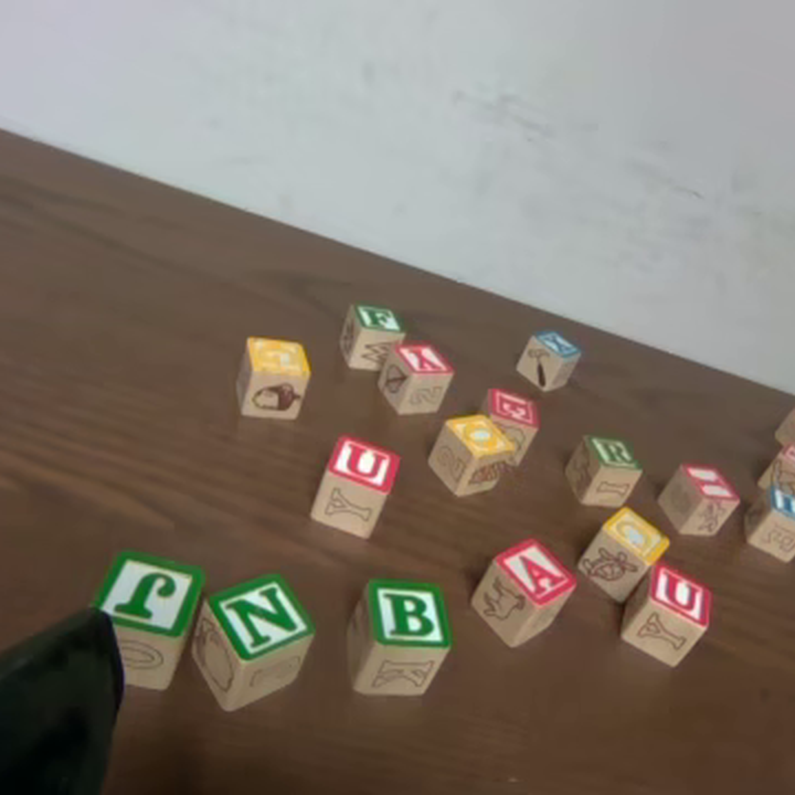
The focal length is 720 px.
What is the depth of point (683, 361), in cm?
66.8
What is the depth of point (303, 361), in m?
0.38
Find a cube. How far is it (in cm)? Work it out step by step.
Pixel: (361, 473)
Edges: (338, 529), (372, 445)
Apparent span = √((372 - 338)² + (529 - 445)²) = 91 px
Physical span ≈ 4.1 cm
Distance from the camera = focal length · physical span / apparent span = 720 · 4.1 / 91 = 32.4 cm
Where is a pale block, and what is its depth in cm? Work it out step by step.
Pixel: (626, 548)
Edges: (597, 583), (645, 523)
Apparent span = √((645 - 597)² + (583 - 523)²) = 77 px
Physical span ≈ 3.9 cm
Distance from the camera = focal length · physical span / apparent span = 720 · 3.9 / 77 = 36.5 cm
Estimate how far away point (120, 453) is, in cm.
32.2
